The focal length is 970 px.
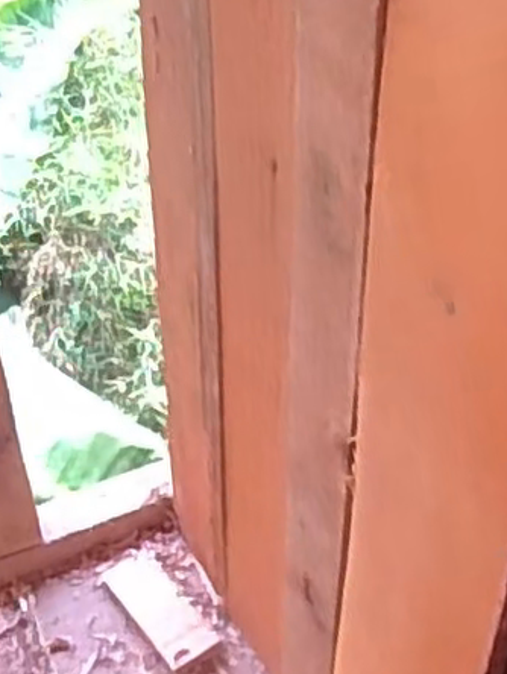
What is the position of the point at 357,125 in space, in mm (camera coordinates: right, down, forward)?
(44, -90, 417)

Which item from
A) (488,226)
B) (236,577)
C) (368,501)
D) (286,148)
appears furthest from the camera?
(236,577)

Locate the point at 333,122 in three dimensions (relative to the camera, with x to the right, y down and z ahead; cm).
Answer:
(3.5, -9.6, 43.4)

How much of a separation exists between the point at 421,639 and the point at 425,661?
0.012 meters

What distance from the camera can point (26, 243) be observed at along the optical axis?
2649 millimetres

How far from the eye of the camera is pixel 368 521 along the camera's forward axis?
54.3 cm

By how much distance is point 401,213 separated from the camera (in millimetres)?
411

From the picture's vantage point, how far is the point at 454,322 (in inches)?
15.90

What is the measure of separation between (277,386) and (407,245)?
0.201m

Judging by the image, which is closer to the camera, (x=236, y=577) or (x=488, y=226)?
(x=488, y=226)

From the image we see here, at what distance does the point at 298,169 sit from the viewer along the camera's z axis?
476 millimetres

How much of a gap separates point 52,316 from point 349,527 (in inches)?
87.63

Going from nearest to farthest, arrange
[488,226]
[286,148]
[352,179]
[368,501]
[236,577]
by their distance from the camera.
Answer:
[488,226], [352,179], [286,148], [368,501], [236,577]

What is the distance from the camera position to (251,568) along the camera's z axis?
74.2 centimetres

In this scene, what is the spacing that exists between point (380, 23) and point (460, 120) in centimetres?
5.5

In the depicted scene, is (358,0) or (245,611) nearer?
(358,0)

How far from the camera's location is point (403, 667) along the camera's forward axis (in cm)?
55.6

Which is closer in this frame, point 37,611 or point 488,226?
point 488,226

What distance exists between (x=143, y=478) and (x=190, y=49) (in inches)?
18.28

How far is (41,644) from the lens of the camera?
803 millimetres

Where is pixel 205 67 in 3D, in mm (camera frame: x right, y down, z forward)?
(-27, -150, 537)

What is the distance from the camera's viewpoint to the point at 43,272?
2.680 m

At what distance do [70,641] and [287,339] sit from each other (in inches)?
15.37
